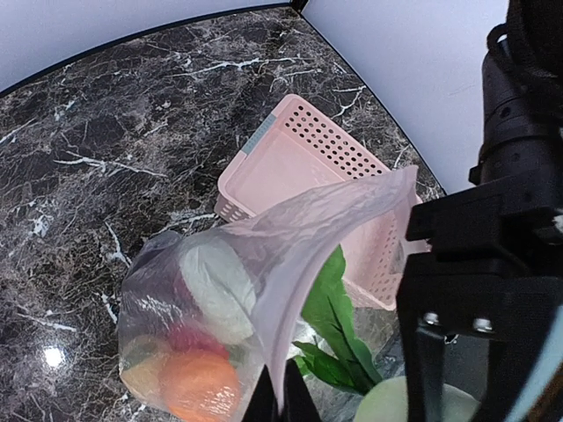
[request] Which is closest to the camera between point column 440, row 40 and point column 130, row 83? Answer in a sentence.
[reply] It's point column 130, row 83.
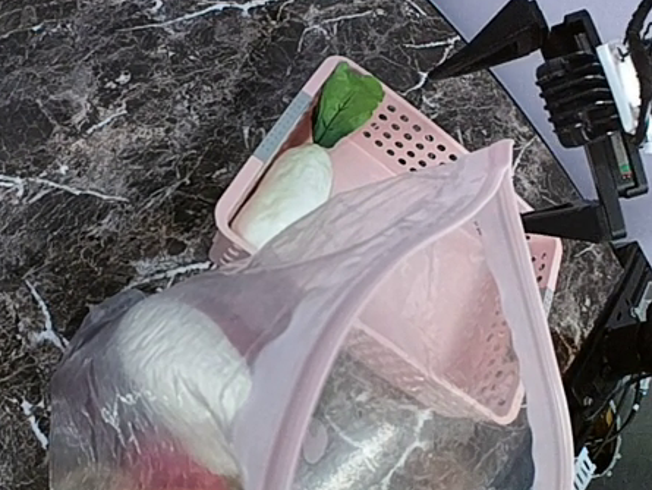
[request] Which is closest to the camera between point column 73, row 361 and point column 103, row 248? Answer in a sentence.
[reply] It's point column 73, row 361.
